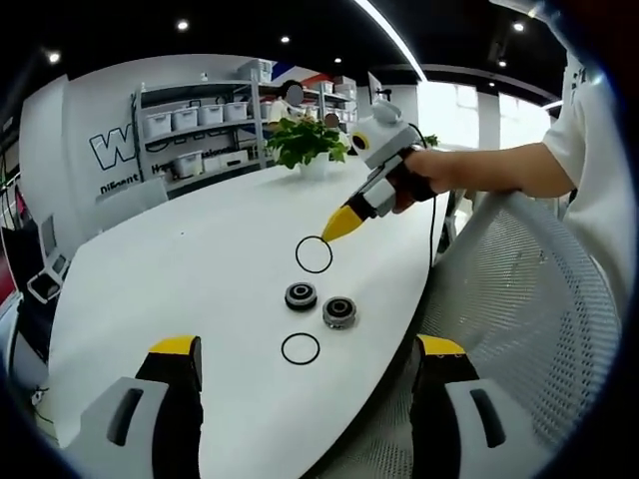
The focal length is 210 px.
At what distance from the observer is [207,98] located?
206.3 centimetres

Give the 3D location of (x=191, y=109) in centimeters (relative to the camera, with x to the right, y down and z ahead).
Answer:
(-129.1, -138.9, 157.1)

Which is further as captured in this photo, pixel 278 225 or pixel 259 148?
pixel 259 148

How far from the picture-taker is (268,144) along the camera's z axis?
2.864ft

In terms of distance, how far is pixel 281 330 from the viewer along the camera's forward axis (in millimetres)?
245

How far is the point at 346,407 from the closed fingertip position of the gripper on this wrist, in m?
0.11

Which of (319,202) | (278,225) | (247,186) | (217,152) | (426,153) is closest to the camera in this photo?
(426,153)

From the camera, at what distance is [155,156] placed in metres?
1.84

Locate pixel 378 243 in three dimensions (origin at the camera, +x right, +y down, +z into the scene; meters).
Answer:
(0.127, 0.001, 0.414)

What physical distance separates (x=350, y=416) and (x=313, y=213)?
0.50 m

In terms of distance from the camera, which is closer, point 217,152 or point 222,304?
point 222,304

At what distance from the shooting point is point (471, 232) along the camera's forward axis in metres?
0.27

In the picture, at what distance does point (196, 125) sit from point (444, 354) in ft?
8.12

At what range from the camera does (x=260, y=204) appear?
69.1 cm

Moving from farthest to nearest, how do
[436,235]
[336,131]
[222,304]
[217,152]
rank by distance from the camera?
[217,152], [336,131], [436,235], [222,304]

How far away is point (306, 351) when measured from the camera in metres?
0.22

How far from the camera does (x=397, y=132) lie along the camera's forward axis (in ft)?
0.69

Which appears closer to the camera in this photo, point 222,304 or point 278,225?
point 222,304

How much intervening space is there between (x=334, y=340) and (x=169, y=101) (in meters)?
2.95

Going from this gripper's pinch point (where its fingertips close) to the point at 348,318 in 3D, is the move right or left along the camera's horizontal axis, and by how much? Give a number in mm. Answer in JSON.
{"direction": "right", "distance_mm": 35}

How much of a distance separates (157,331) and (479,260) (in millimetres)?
466

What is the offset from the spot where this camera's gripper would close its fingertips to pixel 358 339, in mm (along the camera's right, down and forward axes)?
(47, 55, 111)

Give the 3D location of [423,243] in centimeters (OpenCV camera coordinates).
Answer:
(22.6, 0.1, 40.3)

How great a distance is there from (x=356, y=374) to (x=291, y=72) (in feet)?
14.42

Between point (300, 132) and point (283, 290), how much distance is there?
0.78 metres

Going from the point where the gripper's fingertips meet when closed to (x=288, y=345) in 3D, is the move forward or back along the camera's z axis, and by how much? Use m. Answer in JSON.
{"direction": "forward", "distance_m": 0.110}

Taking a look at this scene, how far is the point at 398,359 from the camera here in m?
0.21
